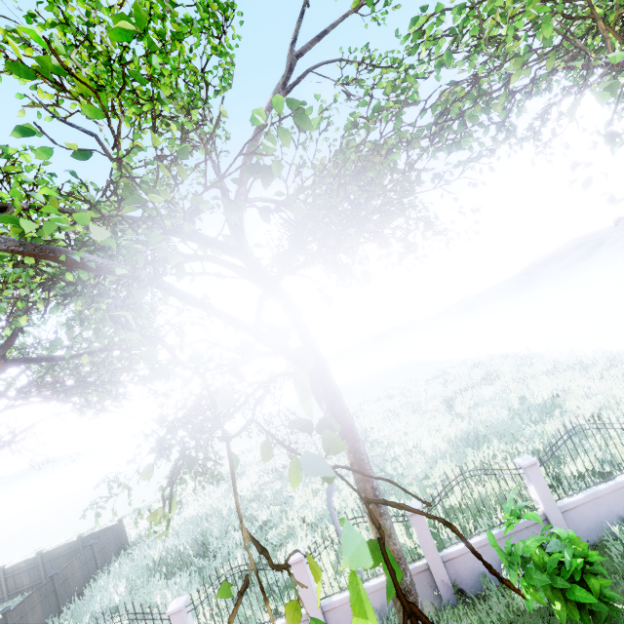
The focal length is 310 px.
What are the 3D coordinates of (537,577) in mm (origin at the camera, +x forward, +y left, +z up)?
(5719, -4137, -4870)

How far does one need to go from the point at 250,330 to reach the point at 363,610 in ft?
20.2

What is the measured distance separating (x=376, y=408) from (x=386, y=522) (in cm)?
2720

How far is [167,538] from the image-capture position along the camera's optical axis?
18672mm

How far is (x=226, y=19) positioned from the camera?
19.9 ft

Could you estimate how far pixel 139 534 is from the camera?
2005 centimetres

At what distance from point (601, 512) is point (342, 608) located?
7119mm

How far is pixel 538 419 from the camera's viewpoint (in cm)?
1520

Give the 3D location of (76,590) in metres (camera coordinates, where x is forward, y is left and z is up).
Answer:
(15.79, 11.92, -14.09)

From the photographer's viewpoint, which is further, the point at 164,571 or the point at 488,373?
the point at 488,373

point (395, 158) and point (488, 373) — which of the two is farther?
point (488, 373)

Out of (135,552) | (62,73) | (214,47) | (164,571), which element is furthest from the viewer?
(135,552)

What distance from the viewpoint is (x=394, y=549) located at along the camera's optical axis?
6.91m

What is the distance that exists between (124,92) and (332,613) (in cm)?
1261

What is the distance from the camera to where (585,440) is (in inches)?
465

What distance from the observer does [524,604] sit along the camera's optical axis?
23.7 ft

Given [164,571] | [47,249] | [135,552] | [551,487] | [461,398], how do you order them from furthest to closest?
1. [461,398]
2. [135,552]
3. [164,571]
4. [551,487]
5. [47,249]

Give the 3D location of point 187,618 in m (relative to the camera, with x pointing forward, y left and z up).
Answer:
(8.01, 3.19, -7.87)

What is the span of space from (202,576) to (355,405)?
29208 mm

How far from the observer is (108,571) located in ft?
58.4

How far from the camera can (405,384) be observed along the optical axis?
40.2m

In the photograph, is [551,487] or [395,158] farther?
[551,487]

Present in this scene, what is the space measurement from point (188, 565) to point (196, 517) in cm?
520
